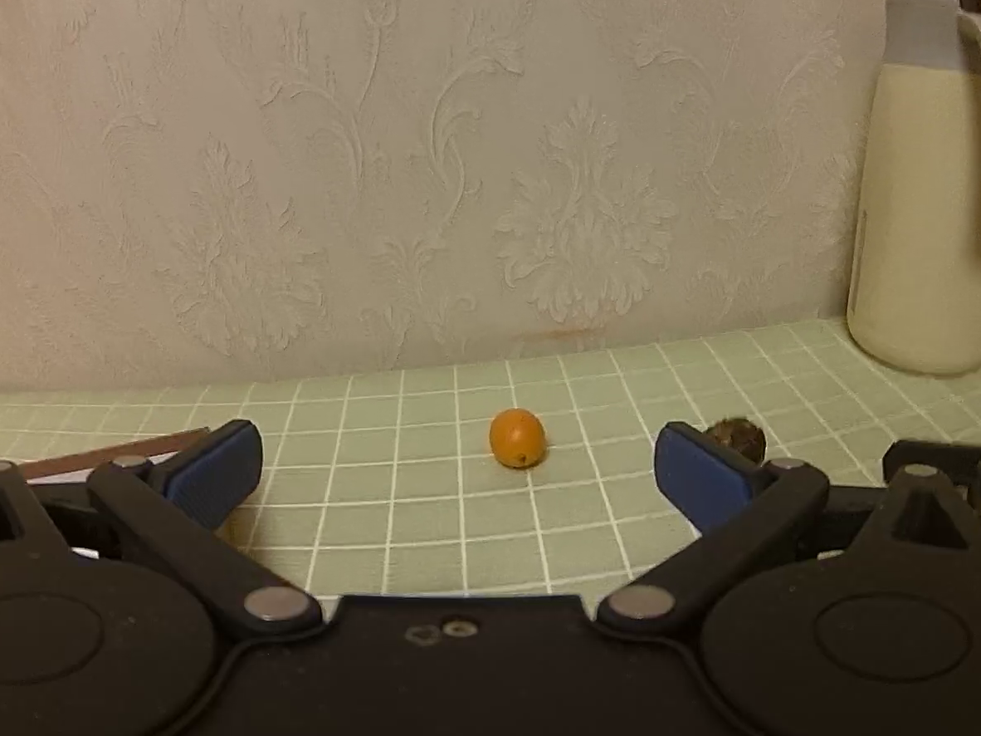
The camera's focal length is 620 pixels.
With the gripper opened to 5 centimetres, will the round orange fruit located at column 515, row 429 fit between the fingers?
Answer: Yes.
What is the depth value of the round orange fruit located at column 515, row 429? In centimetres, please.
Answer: 33.2 centimetres.
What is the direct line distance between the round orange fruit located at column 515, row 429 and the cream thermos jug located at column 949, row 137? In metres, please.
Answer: 0.333 metres.
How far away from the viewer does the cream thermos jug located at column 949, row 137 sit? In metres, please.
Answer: 0.299 metres.
